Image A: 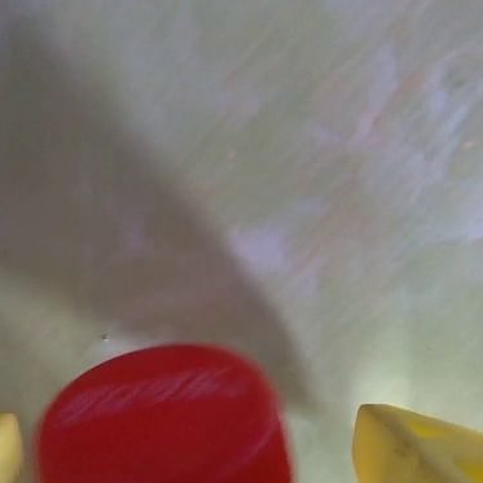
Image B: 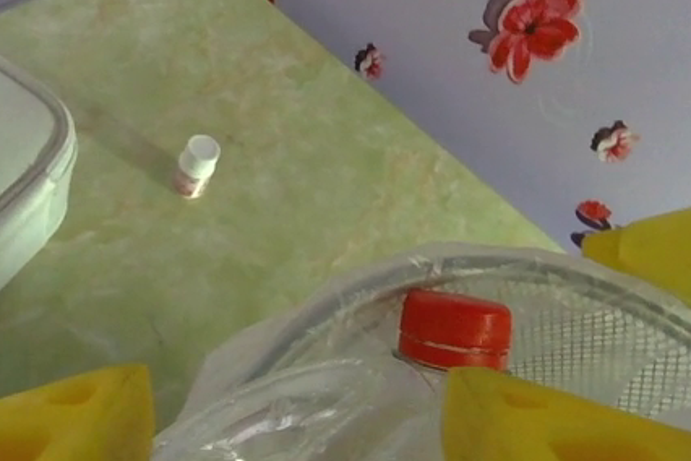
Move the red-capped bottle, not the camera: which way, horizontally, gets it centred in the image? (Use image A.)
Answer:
right
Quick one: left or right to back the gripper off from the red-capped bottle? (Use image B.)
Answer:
left
